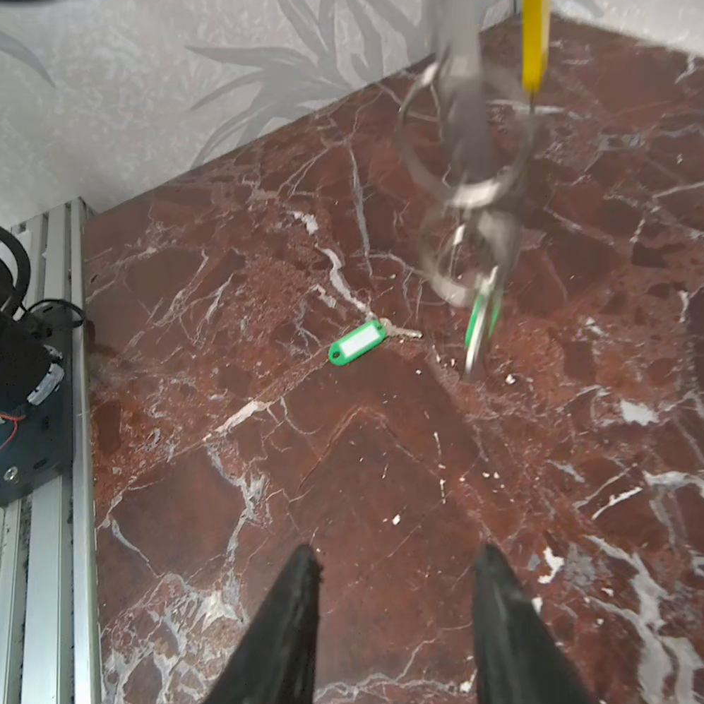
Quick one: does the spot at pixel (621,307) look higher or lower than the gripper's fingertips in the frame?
Higher.
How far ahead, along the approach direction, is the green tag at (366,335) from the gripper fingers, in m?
0.262 meters.
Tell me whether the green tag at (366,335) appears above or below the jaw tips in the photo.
Above.
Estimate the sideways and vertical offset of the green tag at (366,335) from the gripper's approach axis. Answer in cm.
Left 1.4 centimeters, then down 11.0 centimeters.
